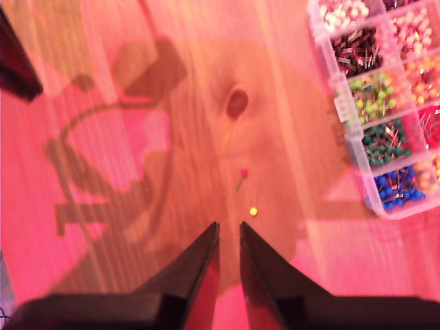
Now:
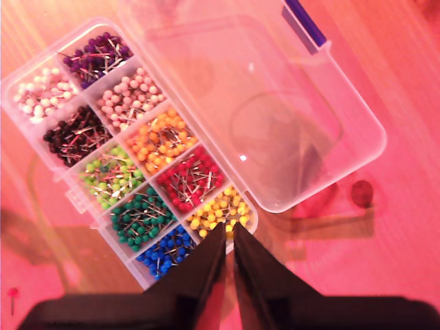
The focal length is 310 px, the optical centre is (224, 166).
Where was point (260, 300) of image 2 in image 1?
on the gripper
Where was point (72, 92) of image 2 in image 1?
[360, 12]
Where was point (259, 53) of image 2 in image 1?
out of view
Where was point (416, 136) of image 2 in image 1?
out of view
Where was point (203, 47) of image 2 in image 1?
out of view
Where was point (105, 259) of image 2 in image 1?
[326, 170]
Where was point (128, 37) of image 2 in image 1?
out of view
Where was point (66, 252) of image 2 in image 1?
[295, 153]
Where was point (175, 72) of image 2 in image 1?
out of view
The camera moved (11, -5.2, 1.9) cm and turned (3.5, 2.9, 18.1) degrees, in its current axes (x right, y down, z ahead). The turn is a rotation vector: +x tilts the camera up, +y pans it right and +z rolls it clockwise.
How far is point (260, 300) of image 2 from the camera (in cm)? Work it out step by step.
In image 1: it moves with the camera, so can't triangulate
Depth ≈ 7.9 cm
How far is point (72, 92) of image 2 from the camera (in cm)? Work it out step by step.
In image 1: (360, 12)
Lens distortion: small
With the camera's turn undone = (360, 12) rotated by (-3.5, -2.9, -18.1) degrees = (289, 7)
Disparity in x = 289 - 72 = 217 px
Pixels from centre = 289 - 224 = 65 px
Depth = (focal length * move right - pixels from centre * move ahead) / disparity = (310 * 11 - 65 * 1.9) / 217 = (3410 - 123.5) / 217 = 3286.5 / 217 = 15.1 cm
